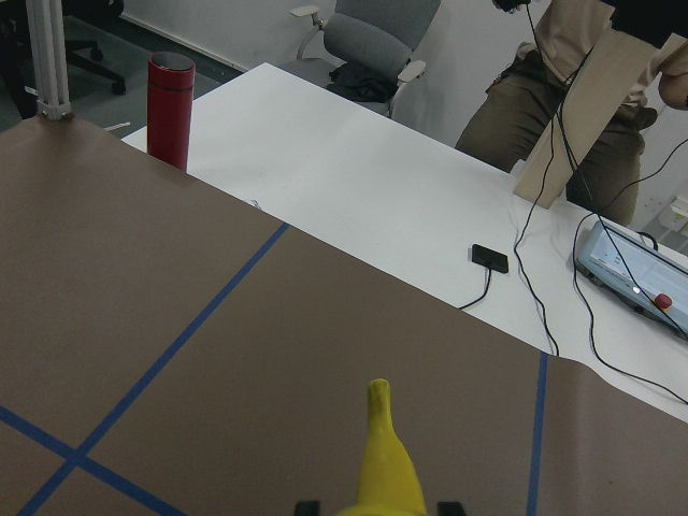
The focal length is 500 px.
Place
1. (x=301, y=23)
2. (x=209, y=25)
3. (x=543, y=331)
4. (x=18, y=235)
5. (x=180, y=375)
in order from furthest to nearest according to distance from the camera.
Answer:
(x=209, y=25) > (x=301, y=23) > (x=543, y=331) > (x=18, y=235) > (x=180, y=375)

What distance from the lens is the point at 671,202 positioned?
2.363 m

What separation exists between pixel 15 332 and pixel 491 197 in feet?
3.209

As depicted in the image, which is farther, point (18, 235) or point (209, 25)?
point (209, 25)

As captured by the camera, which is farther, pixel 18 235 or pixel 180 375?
pixel 18 235

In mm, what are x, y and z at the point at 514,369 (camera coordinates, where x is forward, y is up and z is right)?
(645, -141, 220)

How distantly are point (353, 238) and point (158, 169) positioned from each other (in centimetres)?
35.6

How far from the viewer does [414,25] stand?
2.137 m

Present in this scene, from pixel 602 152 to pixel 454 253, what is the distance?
0.699 metres

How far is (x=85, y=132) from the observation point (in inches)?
29.09

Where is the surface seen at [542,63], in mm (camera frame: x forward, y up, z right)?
(1460, 575, 581)

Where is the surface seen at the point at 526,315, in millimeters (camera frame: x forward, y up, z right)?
(898, -100, 328)

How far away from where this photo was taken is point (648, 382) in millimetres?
865

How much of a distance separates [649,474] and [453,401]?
0.248m

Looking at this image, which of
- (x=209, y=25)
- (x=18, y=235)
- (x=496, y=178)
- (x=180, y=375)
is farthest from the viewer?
(x=209, y=25)

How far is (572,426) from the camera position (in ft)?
1.977

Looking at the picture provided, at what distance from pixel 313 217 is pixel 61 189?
16.44 inches

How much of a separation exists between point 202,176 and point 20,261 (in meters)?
0.411

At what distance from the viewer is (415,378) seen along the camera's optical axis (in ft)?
1.935

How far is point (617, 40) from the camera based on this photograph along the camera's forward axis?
38.01 inches

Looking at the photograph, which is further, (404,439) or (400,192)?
(400,192)

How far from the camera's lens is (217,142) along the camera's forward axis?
3.328 ft

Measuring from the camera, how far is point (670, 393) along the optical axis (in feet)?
2.819
